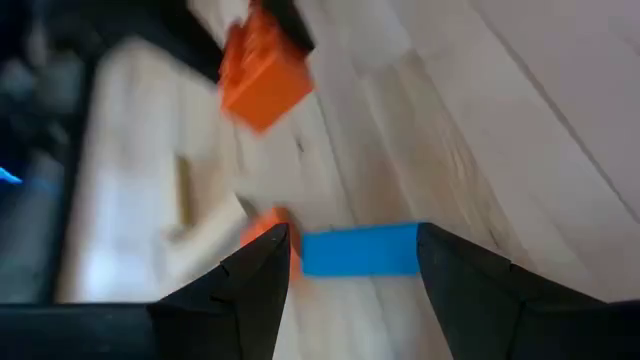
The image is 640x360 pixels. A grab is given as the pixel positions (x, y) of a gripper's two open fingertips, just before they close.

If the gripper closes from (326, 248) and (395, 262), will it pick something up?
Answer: No

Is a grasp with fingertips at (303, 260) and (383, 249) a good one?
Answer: No

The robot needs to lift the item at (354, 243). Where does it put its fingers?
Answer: [[360, 214], [362, 297]]

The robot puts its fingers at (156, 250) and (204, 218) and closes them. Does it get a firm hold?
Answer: No

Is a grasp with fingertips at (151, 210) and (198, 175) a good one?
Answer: Yes

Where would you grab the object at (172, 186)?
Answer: [[154, 203], [194, 178]]

